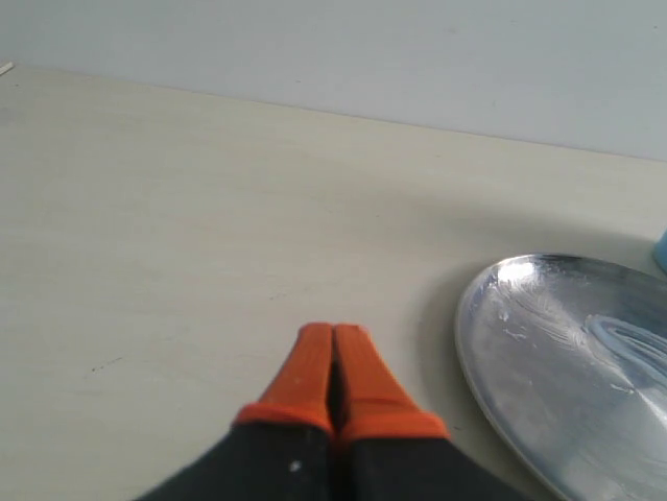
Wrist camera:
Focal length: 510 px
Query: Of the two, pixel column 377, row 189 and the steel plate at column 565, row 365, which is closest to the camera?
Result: The steel plate at column 565, row 365.
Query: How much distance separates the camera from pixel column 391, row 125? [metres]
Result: 0.656 m.
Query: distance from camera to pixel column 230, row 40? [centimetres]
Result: 59.9 cm.
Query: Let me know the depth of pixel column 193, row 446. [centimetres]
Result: 28.0 cm.
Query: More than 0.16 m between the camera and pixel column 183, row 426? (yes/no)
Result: Yes.
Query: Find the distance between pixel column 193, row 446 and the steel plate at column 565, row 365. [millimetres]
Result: 250 mm.
